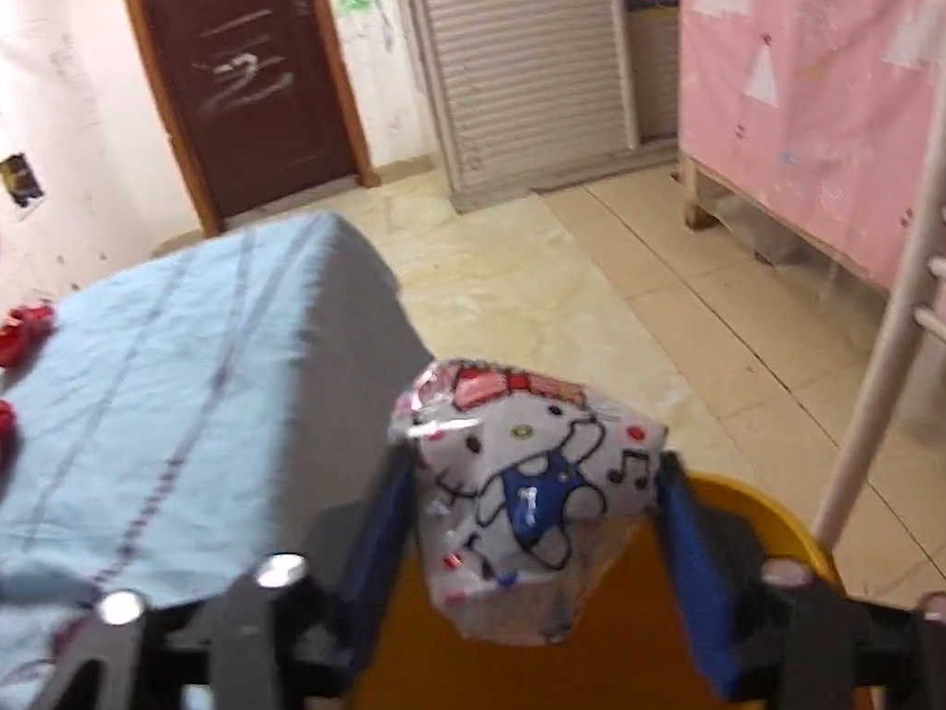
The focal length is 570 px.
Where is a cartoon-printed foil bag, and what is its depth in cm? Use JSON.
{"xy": [534, 474], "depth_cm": 10.0}
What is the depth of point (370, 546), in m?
0.086
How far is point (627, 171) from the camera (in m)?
2.151
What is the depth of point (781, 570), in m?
0.075
